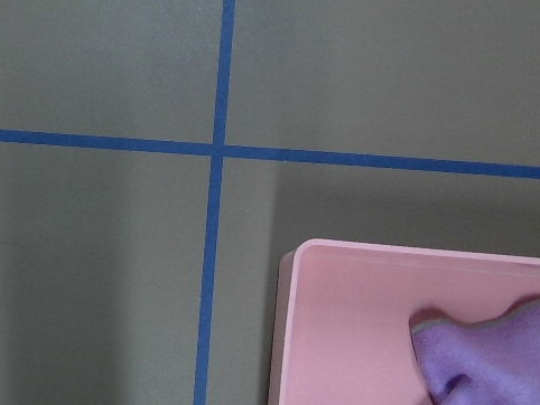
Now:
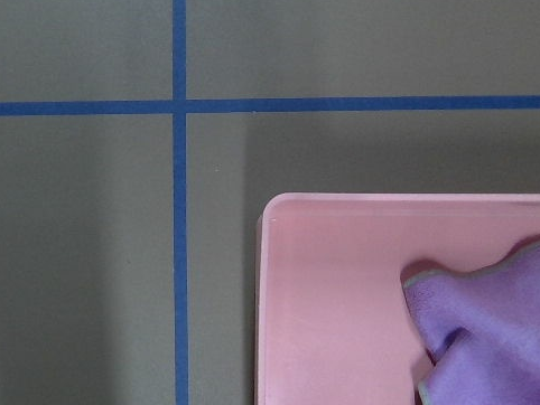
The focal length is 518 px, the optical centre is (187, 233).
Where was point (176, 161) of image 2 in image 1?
[210, 200]
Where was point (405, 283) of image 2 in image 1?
[413, 329]
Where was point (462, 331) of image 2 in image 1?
[463, 377]
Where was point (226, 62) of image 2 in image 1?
[263, 114]
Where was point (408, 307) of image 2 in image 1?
[414, 351]
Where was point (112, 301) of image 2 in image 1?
[141, 323]
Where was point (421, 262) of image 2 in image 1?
[429, 310]
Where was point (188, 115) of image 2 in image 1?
[225, 159]
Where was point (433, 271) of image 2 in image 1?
[439, 320]
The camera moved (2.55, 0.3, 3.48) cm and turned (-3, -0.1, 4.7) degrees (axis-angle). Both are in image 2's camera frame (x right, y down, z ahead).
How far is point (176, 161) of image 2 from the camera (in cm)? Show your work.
Match in image 1: (210, 200)
Lens distortion: small
Without the rotation = (210, 200) rotated by (3, 0.1, -4.7) degrees = (207, 171)
Shift in x = 207 − 176 = 31 px
Pixels from centre = 207 − 187 = 20 px
Depth = (focal length × move right − pixels from centre × move ahead) / shift = (518 × 2.55 − 20 × 3.48) / 31 = (1320.9 − 69.6) / 31 = 1251.3 / 31 = 40.4 cm
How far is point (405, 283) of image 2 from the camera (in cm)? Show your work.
Match in image 1: (413, 329)
Lens distortion: small
Without the rotation = (413, 329) rotated by (3, 0.1, -4.7) degrees = (418, 283)
Shift in x = 418 − 405 = 13 px
Pixels from centre = 418 − 187 = 231 px
Depth = (focal length × move right − pixels from centre × move ahead) / shift = (518 × 2.55 − 231 × 3.48) / 13 = (1320.9 − 803.88) / 13 = 517.02 / 13 = 39.8 cm
